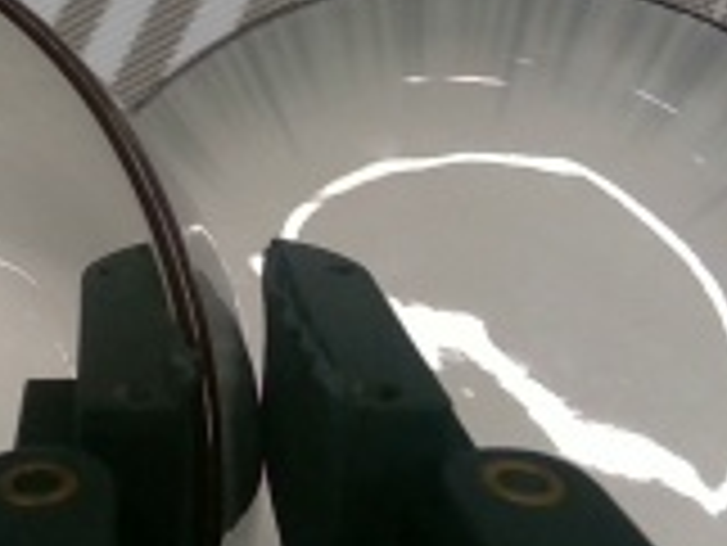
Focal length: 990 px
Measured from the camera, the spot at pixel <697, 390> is 21.9 centimeters away.
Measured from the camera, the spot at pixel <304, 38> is 21.7 centimeters away.
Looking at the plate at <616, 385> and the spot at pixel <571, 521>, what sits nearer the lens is the spot at pixel <571, 521>.
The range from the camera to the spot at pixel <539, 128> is 23.2 centimeters.
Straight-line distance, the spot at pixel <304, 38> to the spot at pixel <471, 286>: 6.6 centimeters.
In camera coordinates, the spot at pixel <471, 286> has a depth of 22.9 centimeters.
